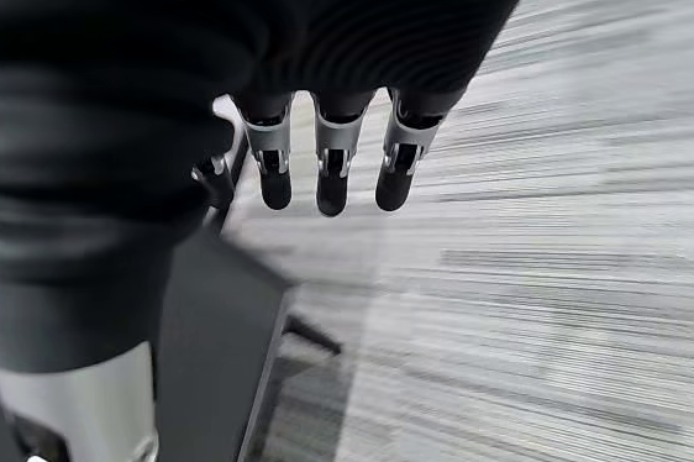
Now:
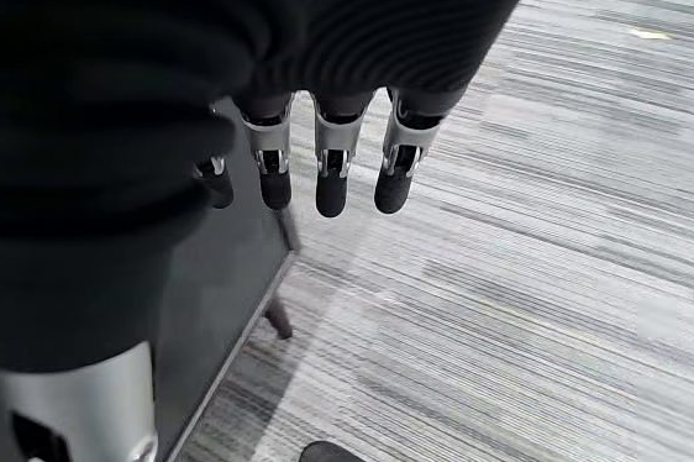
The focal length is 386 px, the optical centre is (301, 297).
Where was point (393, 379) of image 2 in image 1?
[437, 367]
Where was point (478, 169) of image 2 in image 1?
[468, 154]
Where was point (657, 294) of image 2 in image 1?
[681, 208]
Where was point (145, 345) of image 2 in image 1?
on the gripper
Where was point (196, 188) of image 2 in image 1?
on the gripper
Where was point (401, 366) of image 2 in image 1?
[441, 353]
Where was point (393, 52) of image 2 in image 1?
on the gripper
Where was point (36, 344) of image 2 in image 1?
on the gripper
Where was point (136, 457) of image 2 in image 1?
on the gripper
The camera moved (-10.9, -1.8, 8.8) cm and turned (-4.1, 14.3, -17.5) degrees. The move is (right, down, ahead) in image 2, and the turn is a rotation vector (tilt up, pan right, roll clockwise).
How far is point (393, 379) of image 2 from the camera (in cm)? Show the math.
In image 1: (437, 367)
Lens distortion: small
With the camera's turn undone = (437, 367) rotated by (4.1, -14.3, 17.5) degrees = (315, 358)
Parallax in x = 315 - 393 = -78 px
Pixels from centre = 315 - 301 = 14 px
Depth = (focal length * move right - pixels from centre * move ahead) / parallax = (386 * (-10.9) - 14 * 8.8) / (-78) = (-4207.4 - 123.2) / (-78) = -4330.6 / (-78) = 55.5 cm
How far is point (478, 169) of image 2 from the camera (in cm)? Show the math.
In image 1: (468, 154)
Lens distortion: small
With the camera's turn undone = (468, 154) rotated by (4.1, -14.3, 17.5) degrees = (403, 176)
Parallax in x = 403 - 478 = -75 px
Pixels from centre = 403 - 301 = 102 px
Depth = (focal length * move right - pixels from centre * move ahead) / parallax = (386 * (-10.9) - 102 * 8.8) / (-75) = (-4207.4 - 897.6) / (-75) = -5105 / (-75) = 68.1 cm
